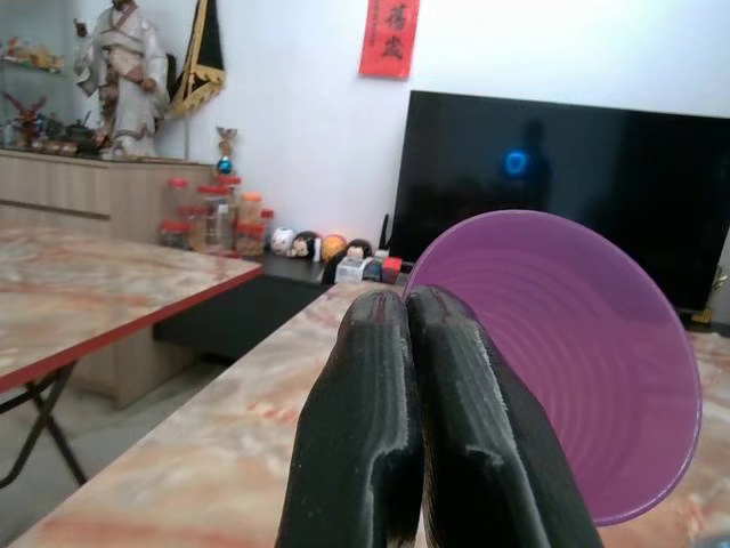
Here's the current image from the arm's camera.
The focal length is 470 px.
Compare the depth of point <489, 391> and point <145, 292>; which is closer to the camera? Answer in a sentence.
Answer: When point <489, 391> and point <145, 292> are compared by distance to the camera, the closer is point <489, 391>.
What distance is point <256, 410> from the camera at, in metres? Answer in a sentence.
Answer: The scene depth at point <256, 410> is 0.456 m.
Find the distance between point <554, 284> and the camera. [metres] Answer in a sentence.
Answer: Point <554, 284> has a depth from the camera of 0.144 m.
